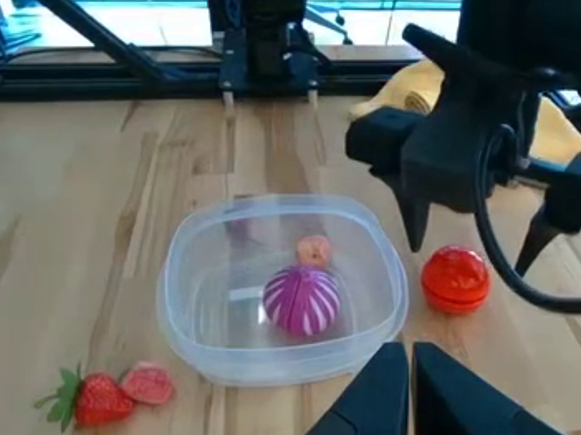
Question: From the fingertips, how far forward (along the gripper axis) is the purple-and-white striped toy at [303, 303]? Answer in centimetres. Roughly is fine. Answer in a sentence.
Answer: The approach depth from the fingertips to the purple-and-white striped toy at [303, 303] is about 26 centimetres.

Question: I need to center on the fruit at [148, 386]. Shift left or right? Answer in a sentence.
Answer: Relative to the end effector, the fruit at [148, 386] falls on the left.

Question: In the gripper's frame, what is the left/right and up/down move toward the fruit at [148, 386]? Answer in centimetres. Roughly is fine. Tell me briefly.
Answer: The gripper should go 15 centimetres left and 14 centimetres down.

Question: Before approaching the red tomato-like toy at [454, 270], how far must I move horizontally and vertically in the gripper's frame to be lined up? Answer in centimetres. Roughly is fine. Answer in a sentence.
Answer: It's 6 centimetres right and 9 centimetres down in the gripper's frame.

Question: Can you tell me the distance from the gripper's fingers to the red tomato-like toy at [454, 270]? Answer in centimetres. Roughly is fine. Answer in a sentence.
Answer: The distance separating the red tomato-like toy at [454, 270] from the fingertips is 32 centimetres.

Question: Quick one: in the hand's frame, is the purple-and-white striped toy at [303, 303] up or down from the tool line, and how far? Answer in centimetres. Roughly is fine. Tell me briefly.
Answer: It's 10 centimetres down.

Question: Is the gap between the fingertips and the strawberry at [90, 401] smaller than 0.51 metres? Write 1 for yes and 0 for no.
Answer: 1

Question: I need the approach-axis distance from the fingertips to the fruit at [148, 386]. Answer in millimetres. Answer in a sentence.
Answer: The fingertips would draw level with the fruit at [148, 386] after a forward move of 208 millimetres.

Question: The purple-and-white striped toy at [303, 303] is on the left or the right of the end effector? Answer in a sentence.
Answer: Horizontally, the purple-and-white striped toy at [303, 303] is offset from the gripper to the left.

